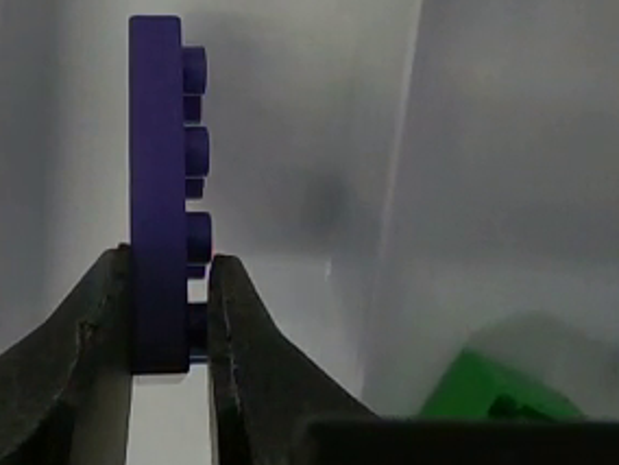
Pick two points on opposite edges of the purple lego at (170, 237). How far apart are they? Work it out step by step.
True size ~ 5.8 cm
Edges: (165, 15), (173, 371)
Size in pixels = sqrt((173 - 165)**2 + (371 - 15)**2) = 356 px
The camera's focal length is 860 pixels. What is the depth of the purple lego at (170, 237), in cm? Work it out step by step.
Depth = focal length * true size / size in pixels = 860 * 5.8 / 356 = 14.0 cm
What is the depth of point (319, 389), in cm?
8.7
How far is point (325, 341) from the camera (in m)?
0.20
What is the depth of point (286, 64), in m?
0.18
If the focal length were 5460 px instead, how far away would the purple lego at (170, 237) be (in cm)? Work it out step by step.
Depth = focal length * true size / size in pixels = 5460 * 5.8 / 356 = 89.0 cm
